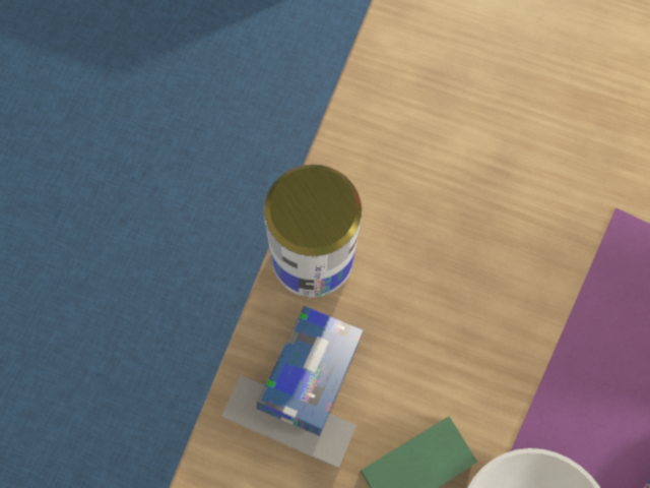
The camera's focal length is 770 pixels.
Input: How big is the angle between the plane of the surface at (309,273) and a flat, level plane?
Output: Around 90°.
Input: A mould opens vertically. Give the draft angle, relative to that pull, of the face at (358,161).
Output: Around 90°.
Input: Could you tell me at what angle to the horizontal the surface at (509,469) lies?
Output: Around 46°.
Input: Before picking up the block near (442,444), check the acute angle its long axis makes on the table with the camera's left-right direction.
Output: Around 30°.
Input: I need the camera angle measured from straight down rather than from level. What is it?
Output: Around 18°.
